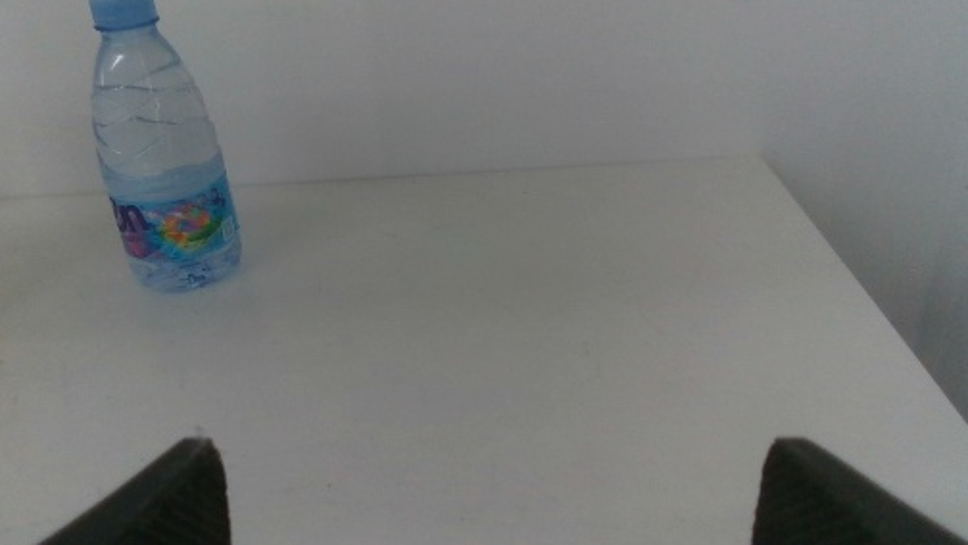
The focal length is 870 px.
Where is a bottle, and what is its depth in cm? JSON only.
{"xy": [158, 146], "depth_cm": 47.6}
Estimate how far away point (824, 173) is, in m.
0.652
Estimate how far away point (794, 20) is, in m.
0.595
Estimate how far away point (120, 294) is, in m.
0.522
